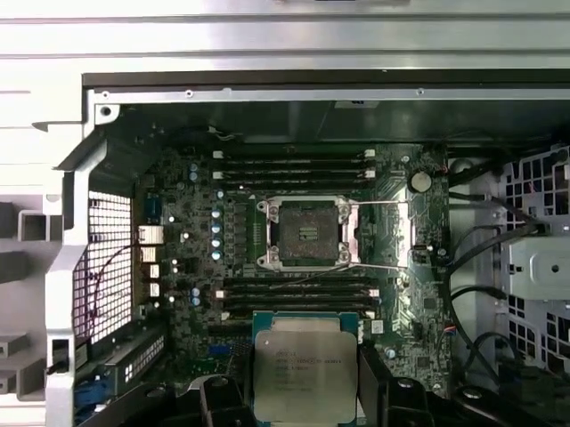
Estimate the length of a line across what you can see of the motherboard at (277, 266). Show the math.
True size ≈ 28.5 cm
Edge pixels: (141, 264), (431, 270)
Size in pixels = √((431 - 141)² + (270 - 264)²) = 290 px
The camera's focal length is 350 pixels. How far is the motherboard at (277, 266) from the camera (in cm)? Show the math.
Distance from the camera = focal length · true size / size in pixels = 350 · 28.5 / 290 = 34.4 cm
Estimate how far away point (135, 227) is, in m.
0.325
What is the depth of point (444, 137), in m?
0.336
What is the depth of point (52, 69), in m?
0.382
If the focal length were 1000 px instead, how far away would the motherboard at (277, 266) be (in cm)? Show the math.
Distance from the camera = focal length · true size / size in pixels = 1000 · 28.5 / 290 = 98.3 cm
